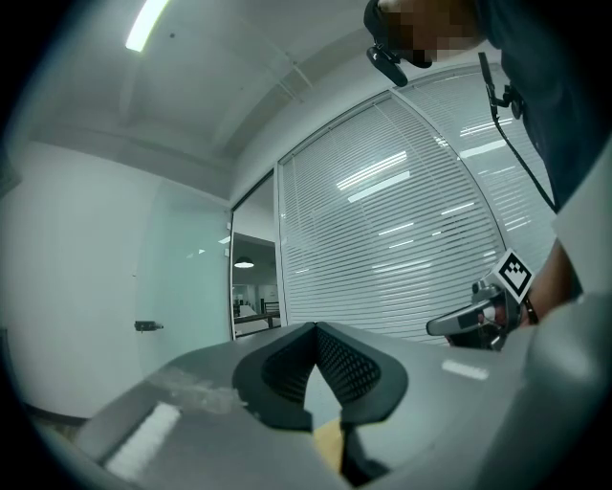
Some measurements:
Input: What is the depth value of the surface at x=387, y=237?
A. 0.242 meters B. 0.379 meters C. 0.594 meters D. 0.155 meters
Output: C
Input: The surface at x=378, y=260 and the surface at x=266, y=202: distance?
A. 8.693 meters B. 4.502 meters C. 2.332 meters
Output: C
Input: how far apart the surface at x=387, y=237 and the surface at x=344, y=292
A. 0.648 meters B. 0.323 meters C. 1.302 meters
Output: B
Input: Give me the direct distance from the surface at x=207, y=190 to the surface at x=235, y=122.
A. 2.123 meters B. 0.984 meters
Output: B
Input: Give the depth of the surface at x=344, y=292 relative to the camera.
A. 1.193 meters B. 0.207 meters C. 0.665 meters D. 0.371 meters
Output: C
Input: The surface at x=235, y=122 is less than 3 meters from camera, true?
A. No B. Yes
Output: B
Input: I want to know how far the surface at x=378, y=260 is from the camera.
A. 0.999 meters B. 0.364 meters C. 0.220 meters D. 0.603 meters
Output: D
